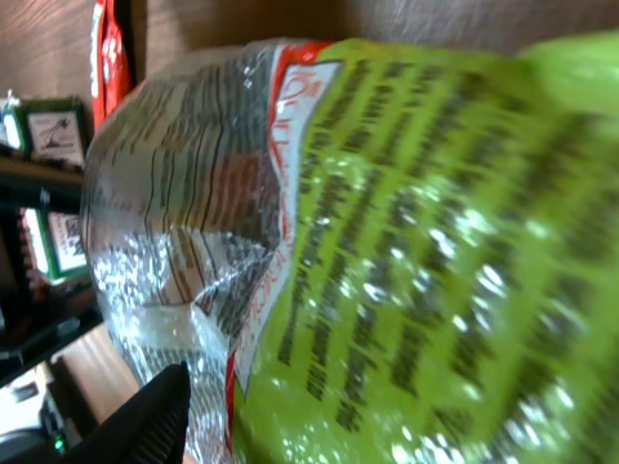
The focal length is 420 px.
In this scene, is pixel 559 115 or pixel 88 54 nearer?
pixel 559 115

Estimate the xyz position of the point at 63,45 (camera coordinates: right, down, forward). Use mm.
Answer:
(-130, -99, 211)

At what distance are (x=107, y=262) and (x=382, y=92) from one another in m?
0.076

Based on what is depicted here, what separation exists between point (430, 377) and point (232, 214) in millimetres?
46

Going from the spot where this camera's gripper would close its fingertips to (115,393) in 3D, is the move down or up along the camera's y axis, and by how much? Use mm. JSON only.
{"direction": "down", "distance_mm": 91}

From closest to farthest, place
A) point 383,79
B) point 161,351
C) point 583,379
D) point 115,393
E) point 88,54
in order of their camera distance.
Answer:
point 583,379 < point 383,79 < point 161,351 < point 88,54 < point 115,393

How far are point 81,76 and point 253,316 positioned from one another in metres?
0.189

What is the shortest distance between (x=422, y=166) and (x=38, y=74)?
0.302 meters

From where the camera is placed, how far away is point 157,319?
0.092 meters

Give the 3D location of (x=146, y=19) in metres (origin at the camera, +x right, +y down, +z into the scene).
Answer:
(-0.056, -0.073, 0.138)

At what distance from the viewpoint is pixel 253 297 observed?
0.250ft

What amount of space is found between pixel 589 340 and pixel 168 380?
0.225ft

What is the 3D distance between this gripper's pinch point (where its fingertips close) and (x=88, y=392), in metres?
0.392

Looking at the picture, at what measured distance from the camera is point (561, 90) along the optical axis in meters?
0.056

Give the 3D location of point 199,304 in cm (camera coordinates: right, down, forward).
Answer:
(-2.3, 1.5, 8.5)

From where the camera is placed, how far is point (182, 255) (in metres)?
0.087

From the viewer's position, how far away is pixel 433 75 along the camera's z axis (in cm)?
6.3

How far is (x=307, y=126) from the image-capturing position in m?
0.071

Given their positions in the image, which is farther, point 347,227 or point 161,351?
point 161,351

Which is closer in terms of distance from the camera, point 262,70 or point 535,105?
point 535,105

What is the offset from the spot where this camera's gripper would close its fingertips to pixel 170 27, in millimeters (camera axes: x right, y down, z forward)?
(-36, -99, 34)

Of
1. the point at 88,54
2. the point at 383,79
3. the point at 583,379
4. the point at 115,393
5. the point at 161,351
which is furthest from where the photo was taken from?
the point at 115,393

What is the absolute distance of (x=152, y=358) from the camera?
0.314 ft

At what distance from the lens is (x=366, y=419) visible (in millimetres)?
61

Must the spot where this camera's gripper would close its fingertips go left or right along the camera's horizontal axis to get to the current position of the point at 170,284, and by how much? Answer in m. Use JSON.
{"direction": "left", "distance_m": 0.023}

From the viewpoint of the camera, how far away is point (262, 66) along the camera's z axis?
0.267 feet

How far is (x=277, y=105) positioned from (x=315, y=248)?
0.028 meters
